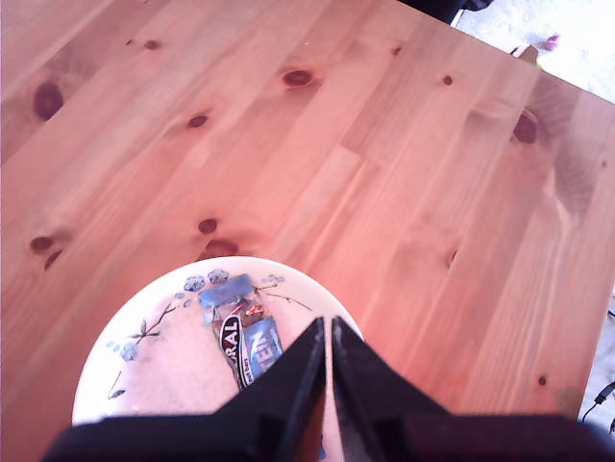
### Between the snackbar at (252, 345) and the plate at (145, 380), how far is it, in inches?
3.1

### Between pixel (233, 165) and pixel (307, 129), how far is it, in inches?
3.1

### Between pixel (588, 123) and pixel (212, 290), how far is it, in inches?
15.8

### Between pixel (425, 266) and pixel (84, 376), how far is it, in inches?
10.4

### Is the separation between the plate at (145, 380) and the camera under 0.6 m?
Yes

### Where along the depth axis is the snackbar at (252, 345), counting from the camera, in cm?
30.0

